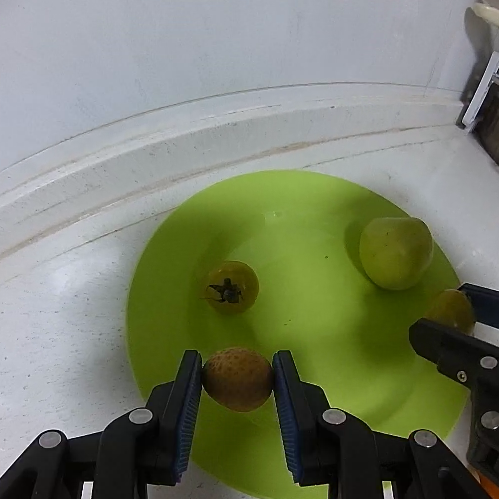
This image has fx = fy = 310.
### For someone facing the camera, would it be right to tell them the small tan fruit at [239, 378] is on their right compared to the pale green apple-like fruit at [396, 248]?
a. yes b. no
a. yes

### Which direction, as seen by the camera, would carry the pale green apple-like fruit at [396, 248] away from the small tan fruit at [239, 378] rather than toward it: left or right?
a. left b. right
b. right

